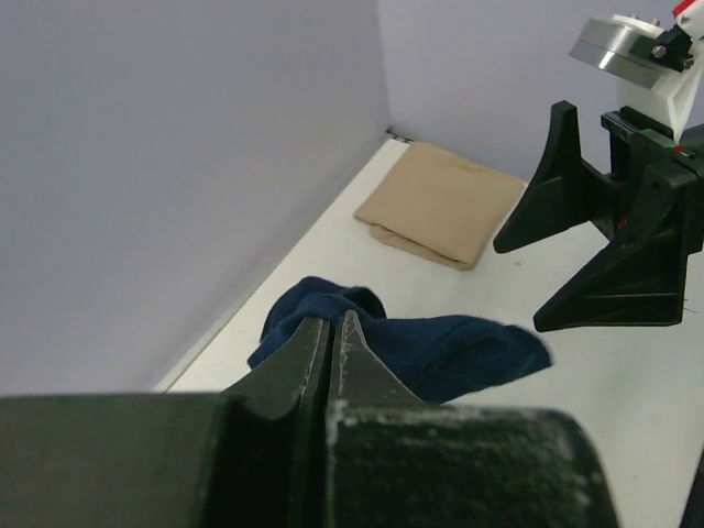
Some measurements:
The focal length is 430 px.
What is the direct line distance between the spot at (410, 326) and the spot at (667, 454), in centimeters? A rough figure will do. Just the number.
60
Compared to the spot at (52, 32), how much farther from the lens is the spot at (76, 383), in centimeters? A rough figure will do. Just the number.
20
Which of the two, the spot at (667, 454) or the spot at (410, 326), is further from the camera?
spot at (667, 454)
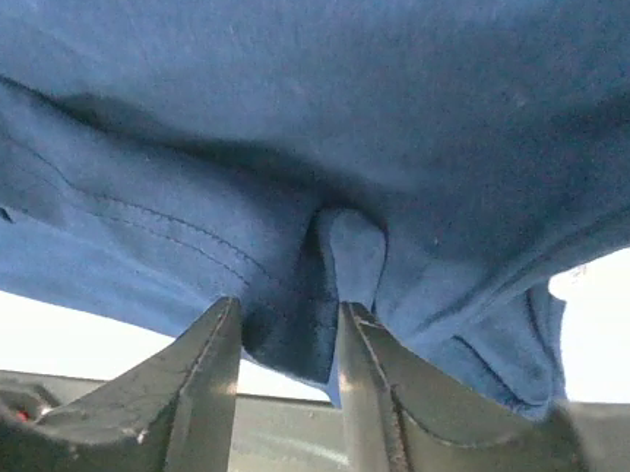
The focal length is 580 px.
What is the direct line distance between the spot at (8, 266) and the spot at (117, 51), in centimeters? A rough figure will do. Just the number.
18
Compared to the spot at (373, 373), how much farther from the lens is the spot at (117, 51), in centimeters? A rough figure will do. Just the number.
6
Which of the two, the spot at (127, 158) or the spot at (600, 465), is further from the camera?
spot at (127, 158)
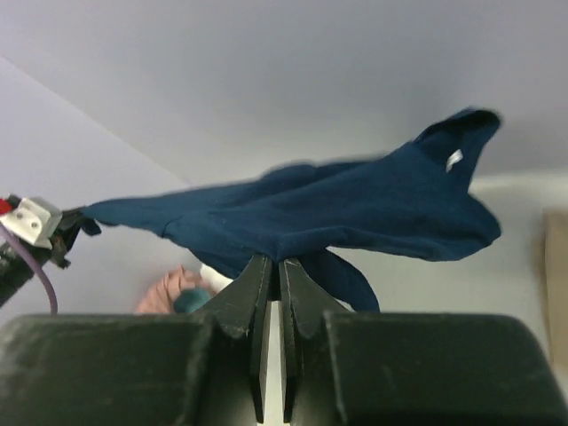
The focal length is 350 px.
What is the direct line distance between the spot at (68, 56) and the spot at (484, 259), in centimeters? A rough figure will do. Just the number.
90
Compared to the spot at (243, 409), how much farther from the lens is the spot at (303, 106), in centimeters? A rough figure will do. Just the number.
60
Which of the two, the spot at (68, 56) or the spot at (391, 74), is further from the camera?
spot at (68, 56)
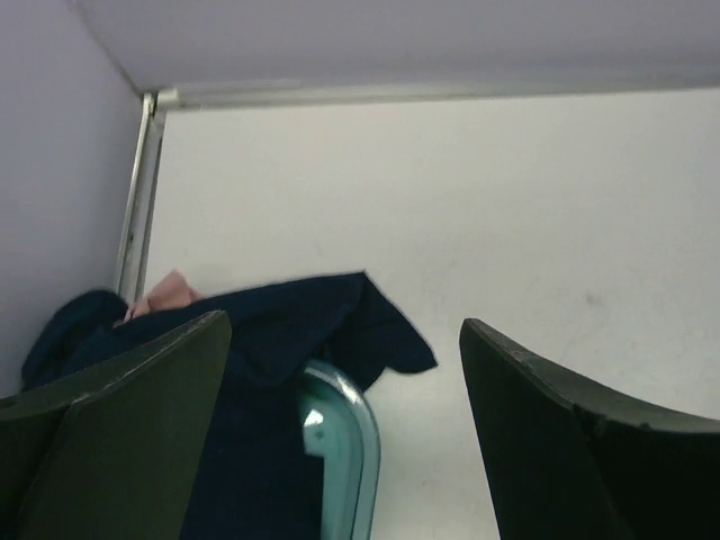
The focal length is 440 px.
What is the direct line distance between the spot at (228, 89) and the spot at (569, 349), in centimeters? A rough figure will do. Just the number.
51
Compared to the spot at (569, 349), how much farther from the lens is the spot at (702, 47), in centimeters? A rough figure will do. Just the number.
8
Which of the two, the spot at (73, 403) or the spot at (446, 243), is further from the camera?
spot at (446, 243)
